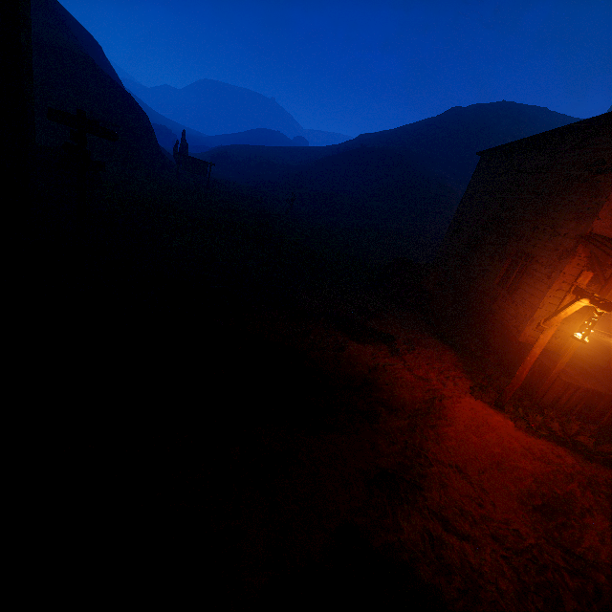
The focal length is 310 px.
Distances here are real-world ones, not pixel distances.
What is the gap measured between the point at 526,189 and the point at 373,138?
53.5m

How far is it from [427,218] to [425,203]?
16.2 ft

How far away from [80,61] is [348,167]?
102 ft

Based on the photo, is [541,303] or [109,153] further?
[109,153]

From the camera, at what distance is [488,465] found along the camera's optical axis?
5238mm

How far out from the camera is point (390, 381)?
6.81 metres

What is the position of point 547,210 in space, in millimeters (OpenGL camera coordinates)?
(7471, 2944, -9469)

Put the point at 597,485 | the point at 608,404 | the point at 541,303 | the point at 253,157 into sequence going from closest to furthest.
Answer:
the point at 597,485 → the point at 608,404 → the point at 541,303 → the point at 253,157

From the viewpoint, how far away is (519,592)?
347 centimetres

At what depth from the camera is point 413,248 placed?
24.0 m

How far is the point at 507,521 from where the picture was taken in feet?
14.1

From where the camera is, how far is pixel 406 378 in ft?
23.3

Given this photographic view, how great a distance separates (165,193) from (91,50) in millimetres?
35575

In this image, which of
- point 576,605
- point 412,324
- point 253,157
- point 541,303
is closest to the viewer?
point 576,605

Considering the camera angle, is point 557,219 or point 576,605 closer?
point 576,605

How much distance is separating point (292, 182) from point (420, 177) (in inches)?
679

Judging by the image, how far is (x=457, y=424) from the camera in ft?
19.9

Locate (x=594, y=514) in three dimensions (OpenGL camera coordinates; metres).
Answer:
(4.62, -3.34, -4.90)

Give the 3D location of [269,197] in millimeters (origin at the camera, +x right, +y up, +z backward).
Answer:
(-4358, 12846, -36219)

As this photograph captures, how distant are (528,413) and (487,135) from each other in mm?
54454

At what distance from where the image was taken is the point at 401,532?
3.69m

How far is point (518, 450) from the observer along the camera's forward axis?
230 inches
